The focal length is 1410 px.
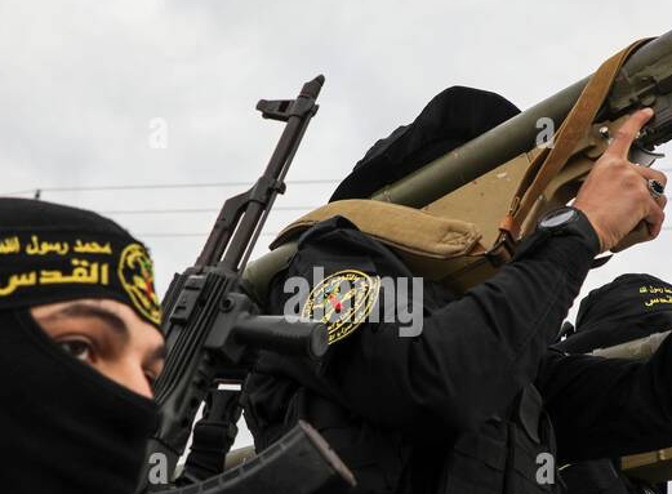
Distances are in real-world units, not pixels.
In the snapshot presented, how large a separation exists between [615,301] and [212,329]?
228 centimetres

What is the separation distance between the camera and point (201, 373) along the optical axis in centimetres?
353

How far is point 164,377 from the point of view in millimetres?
3498

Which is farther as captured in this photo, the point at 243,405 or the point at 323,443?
the point at 243,405

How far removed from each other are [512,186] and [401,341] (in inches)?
38.2

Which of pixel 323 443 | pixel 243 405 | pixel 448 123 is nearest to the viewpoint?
pixel 323 443

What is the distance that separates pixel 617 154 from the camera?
12.5 feet

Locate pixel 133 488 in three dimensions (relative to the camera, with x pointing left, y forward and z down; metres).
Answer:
(0.30, 2.03, 0.35)

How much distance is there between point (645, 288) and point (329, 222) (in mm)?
2119

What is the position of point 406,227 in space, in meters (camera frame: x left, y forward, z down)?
(-0.19, 3.74, -0.05)

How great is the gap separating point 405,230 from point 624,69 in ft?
2.78

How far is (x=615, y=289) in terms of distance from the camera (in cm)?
546

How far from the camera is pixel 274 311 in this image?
3.97 m

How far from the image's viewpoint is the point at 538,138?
405cm

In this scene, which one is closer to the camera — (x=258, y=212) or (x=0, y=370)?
(x=0, y=370)

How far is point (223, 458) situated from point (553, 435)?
97cm

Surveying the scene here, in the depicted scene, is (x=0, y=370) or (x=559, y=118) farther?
(x=559, y=118)

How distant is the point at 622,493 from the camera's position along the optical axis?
4266 mm

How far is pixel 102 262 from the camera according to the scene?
6.53 feet

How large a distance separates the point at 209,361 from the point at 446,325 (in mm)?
707

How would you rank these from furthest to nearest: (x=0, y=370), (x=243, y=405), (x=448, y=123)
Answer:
(x=448, y=123)
(x=243, y=405)
(x=0, y=370)

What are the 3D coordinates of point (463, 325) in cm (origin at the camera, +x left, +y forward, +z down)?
(-29, 316, 18)

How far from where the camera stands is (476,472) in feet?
10.5
